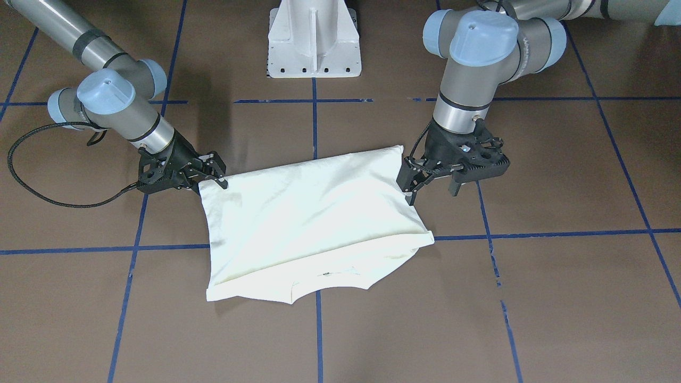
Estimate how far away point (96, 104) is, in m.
0.59
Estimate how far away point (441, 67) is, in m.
1.07
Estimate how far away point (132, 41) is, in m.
1.06
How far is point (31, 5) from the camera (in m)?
0.70
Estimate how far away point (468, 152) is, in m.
0.57
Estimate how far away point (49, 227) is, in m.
0.82
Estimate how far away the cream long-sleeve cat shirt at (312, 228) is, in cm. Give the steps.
Edge pixels: (208, 246), (416, 210)
True span ≈ 47.9 cm
Span in pixels = √((416 - 208)² + (246 - 210)²) = 211 px
Focal length ≈ 370 px
Depth = focal length × true span / span in pixels = 370 × 47.9 / 211 = 84.0 cm
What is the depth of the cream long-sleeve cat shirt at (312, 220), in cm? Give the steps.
Edge pixels: (302, 161), (322, 278)
True span ≈ 28.7 cm
Span in pixels = √((322 - 302)² + (278 - 161)²) = 119 px
Depth = focal length × true span / span in pixels = 370 × 28.7 / 119 = 89.2 cm
